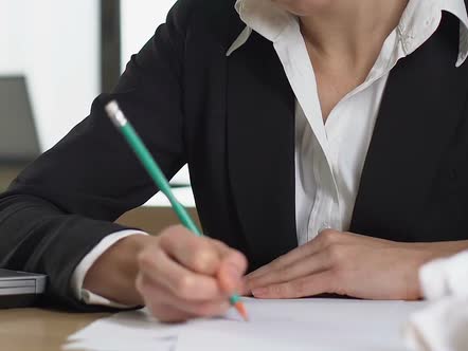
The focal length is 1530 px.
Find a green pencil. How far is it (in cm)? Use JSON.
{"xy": [158, 179], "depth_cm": 107.3}
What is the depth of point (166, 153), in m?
1.53
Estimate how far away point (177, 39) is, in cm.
153.1
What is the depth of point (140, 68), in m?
1.53
